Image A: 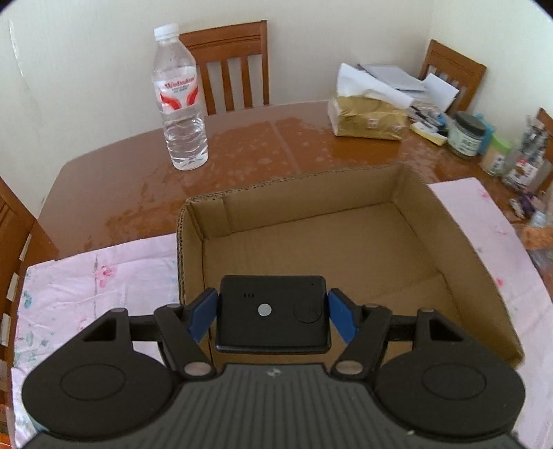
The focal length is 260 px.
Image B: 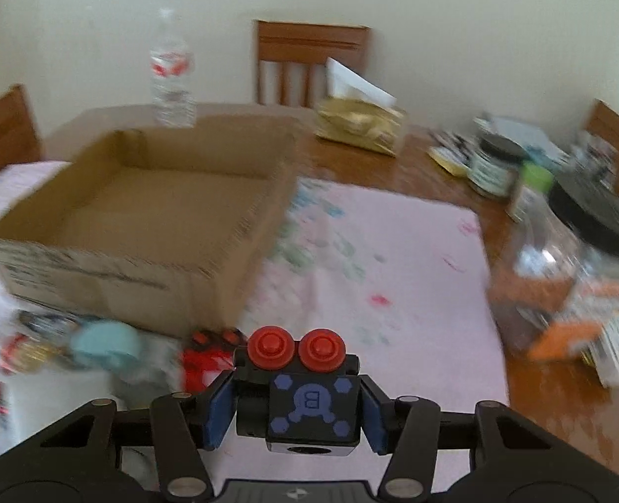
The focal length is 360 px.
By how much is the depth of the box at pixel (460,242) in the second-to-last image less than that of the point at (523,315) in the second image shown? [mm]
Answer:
70
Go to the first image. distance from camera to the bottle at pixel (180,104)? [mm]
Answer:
285
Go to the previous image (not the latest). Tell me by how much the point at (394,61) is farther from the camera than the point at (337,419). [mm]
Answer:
999
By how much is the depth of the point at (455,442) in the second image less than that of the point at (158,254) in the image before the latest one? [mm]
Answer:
187
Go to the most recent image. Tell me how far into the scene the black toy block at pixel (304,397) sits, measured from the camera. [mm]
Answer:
111
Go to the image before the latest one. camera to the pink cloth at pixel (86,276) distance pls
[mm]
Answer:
251
